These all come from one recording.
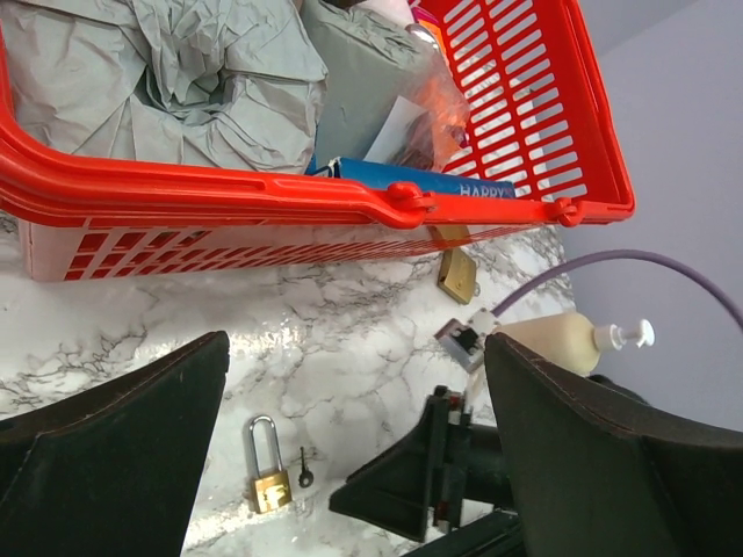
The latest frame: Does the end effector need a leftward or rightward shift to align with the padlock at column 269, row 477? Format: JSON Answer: {"answer": "left"}
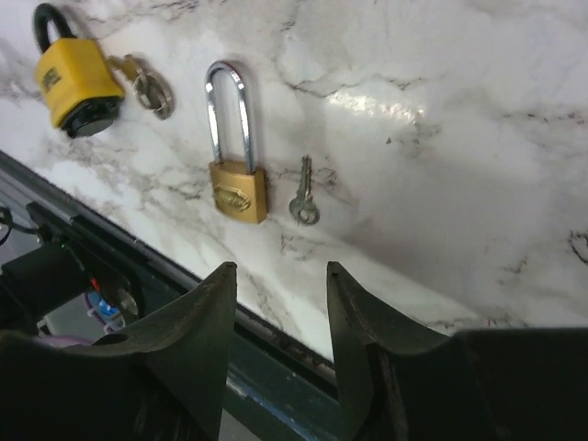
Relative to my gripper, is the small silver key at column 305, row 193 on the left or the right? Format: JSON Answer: {"answer": "right"}
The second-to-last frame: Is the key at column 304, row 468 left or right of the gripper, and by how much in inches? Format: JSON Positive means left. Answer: {"left_in": 2.1}
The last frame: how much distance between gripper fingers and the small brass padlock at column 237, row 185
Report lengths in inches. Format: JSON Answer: {"answer_in": 1.9}
